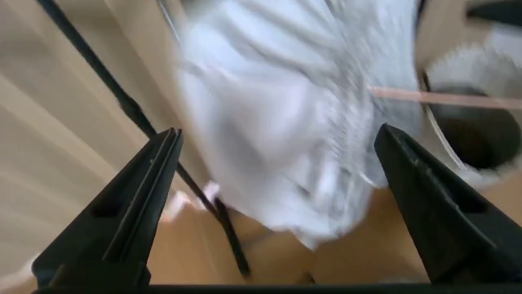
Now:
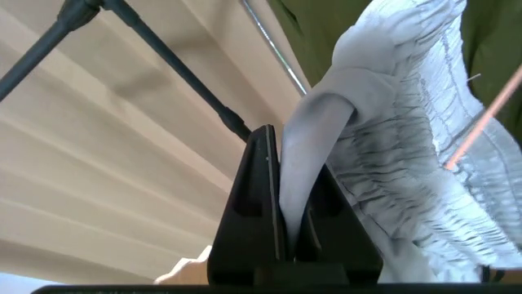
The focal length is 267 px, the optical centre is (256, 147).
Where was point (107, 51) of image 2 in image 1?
out of view
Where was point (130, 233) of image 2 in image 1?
out of view
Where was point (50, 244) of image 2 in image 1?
out of view
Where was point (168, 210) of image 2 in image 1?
[36, 203]
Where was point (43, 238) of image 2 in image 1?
out of view
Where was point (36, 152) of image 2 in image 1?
out of view
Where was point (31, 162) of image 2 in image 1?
out of view
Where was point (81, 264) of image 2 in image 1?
out of view
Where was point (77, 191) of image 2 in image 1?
out of view
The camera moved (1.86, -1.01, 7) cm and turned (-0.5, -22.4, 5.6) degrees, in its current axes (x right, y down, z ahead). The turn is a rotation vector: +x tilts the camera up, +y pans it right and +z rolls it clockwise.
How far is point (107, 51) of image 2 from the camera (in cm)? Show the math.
Same point in image 1: out of view, so can't triangulate
Depth by eye ≈ 56.5 cm
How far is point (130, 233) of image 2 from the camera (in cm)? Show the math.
Same point in image 1: out of view, so can't triangulate
Depth by eye ≈ 110.5 cm
